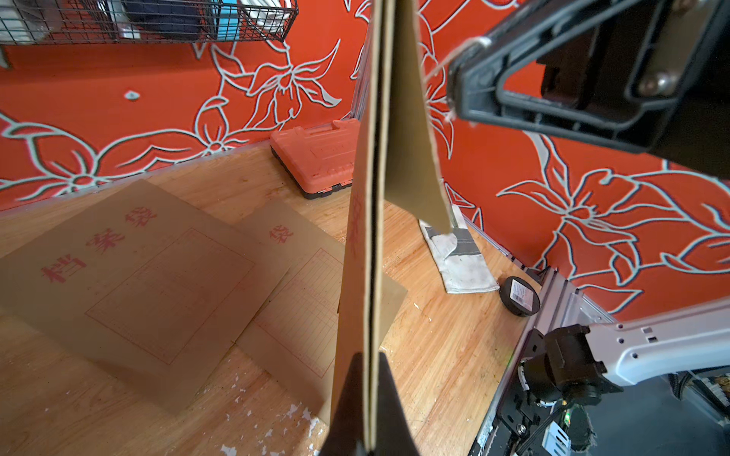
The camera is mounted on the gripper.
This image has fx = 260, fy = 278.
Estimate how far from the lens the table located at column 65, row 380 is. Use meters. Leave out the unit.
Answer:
0.303
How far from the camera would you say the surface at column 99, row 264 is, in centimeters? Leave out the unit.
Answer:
38.6
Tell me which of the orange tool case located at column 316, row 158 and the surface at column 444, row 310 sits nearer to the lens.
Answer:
surface at column 444, row 310
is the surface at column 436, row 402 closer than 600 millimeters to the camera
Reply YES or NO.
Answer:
YES
